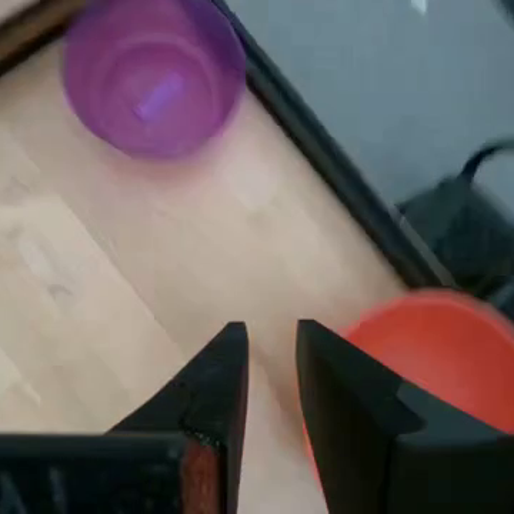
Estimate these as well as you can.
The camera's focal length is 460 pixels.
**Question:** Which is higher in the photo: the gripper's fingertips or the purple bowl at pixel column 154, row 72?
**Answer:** The purple bowl at pixel column 154, row 72.

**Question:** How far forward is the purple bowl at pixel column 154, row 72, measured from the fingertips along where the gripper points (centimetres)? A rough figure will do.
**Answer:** 26 centimetres.

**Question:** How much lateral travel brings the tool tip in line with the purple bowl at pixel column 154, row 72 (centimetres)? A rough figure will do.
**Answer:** 6 centimetres left.

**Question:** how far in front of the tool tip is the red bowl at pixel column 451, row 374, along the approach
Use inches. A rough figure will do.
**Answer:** 7 inches.

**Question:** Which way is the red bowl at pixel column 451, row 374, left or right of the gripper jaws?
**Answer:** Right.

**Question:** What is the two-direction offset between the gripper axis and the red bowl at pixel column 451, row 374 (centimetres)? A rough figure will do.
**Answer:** 14 centimetres right and 13 centimetres down.

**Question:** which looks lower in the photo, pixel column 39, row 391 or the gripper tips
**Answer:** Pixel column 39, row 391.

